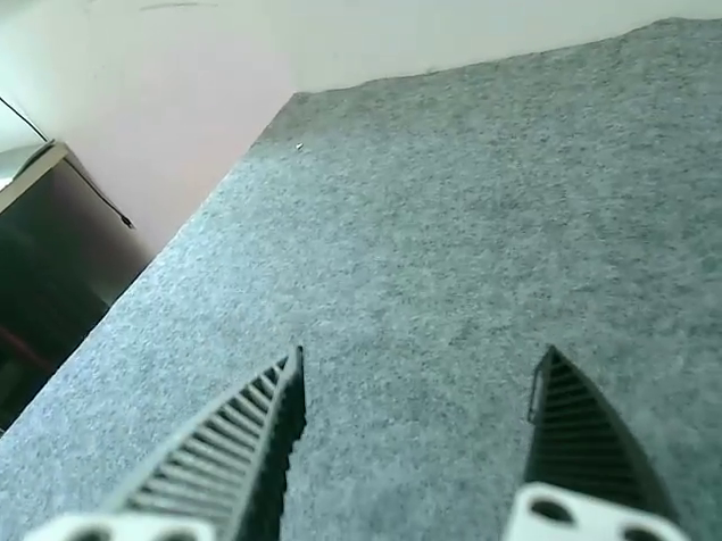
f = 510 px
Is it the case that point <673, 318> lies farther from the camera than point <492, 205>? (yes/no) -> no
Is it the case that point <183, 107> lies farther from the camera than point <417, 508>? (yes/no) -> yes
Is it the case that point <547, 298> lies farther from the camera than point <34, 179>? (yes/no) -> no
depth from camera for point <582, 350> -> 0.241 metres
What is the distance between point <492, 205> and point <582, 350>, measured point to point? -> 0.122 metres
What's the spatial distance between point <673, 318> and point <34, 179>? -> 0.892 metres
From point <183, 107>, how far is point <547, 298>? -> 0.564 metres
